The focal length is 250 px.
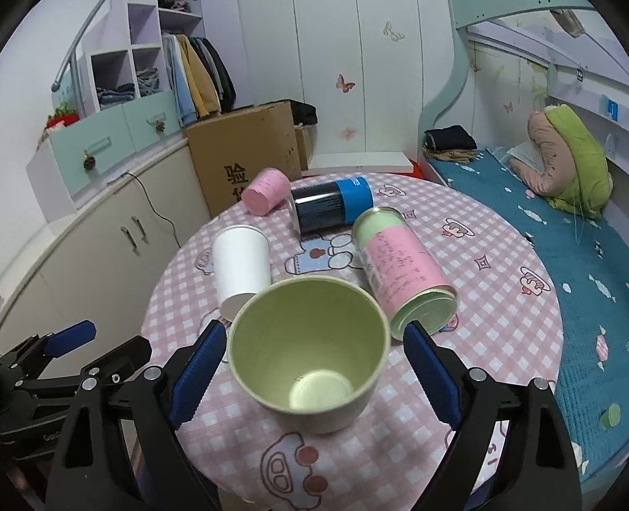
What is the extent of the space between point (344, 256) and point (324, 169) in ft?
4.027

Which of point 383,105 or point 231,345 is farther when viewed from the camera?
point 383,105

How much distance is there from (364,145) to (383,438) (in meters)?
1.735

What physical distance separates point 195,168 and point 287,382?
1185 mm

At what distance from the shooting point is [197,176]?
111.1 cm

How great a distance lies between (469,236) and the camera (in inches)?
12.44

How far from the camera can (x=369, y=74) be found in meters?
1.266

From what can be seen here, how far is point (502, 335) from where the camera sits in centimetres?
19.1

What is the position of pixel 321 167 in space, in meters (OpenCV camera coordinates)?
(0.044, -0.526, 1.438)

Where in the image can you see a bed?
[575,252]

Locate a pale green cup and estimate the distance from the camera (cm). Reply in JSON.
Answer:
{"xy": [308, 349], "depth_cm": 16.7}

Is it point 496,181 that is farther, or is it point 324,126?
point 324,126

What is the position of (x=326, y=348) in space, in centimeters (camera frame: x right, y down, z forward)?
(0.8, 6.5, 16.7)

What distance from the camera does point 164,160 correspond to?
87.0 cm

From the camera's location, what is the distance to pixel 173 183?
941 millimetres

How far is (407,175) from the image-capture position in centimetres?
132.3

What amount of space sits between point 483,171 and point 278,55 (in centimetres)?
146.4

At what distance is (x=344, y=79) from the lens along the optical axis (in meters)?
1.316
